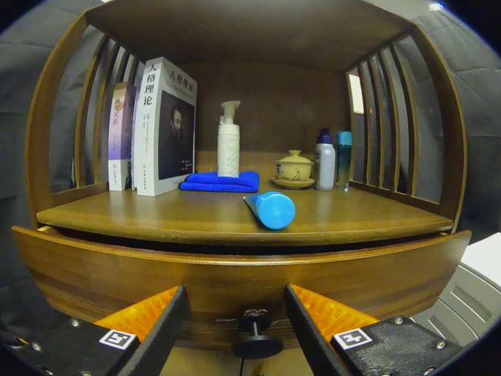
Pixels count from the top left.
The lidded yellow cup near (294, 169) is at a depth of 15.2 in.
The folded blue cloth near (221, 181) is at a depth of 14.4 in.
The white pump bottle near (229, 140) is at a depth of 15.5 in.
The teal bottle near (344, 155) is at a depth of 15.9 in.
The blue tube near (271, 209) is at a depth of 6.9 in.
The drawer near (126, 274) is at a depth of 5.5 in.
